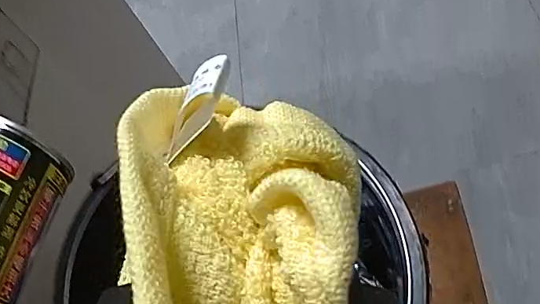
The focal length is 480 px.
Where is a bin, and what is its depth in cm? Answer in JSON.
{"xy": [401, 211], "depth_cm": 25.6}
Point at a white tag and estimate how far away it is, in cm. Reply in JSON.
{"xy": [205, 93], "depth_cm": 10.5}
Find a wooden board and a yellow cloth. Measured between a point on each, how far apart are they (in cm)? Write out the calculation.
Wooden board: at (452, 274), depth ≈ 43.8 cm
Yellow cloth: at (240, 258), depth ≈ 9.6 cm
Offset across the image ≈ 24.6 cm
Depth offset = 43.8 - 9.6 = 34.2 cm
Distance = √(offset across the image² + depth offset²) = √(24.6² + 34.2²) = 42.1 cm
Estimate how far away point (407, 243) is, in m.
0.247
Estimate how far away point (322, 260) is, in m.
0.086
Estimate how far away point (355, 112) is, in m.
1.058
